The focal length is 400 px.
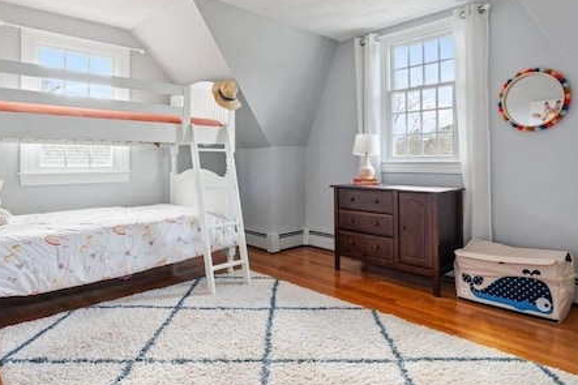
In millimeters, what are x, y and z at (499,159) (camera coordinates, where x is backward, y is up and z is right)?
(-3188, 267, 1698)

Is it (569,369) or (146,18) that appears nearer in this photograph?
(569,369)

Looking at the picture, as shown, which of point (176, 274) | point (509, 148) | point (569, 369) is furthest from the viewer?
point (176, 274)

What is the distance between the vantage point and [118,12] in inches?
146

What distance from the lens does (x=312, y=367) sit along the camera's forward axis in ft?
6.69

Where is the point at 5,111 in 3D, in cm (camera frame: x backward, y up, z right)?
(-249, 51, -175)

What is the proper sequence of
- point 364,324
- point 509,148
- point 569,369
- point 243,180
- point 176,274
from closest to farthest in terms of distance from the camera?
point 569,369
point 364,324
point 509,148
point 176,274
point 243,180

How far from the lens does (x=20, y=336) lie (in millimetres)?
2417

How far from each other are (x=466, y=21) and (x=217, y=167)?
3204 millimetres

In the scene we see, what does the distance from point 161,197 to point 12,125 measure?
2239mm

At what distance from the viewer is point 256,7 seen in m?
3.42

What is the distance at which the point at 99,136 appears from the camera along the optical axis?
9.34 ft

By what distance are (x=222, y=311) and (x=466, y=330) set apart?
155 cm

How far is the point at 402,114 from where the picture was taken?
3895 mm

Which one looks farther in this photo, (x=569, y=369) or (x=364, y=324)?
(x=364, y=324)

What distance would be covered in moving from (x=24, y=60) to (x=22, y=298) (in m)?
2.08

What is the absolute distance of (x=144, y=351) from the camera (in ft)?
7.29

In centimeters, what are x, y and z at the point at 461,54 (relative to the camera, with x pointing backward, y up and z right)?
(-323, 116, 144)

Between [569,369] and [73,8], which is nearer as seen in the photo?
[569,369]

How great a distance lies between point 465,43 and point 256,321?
2701 mm

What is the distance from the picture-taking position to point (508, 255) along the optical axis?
2995 millimetres

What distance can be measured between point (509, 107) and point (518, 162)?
1.43 ft

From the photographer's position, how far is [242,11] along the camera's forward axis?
11.4ft
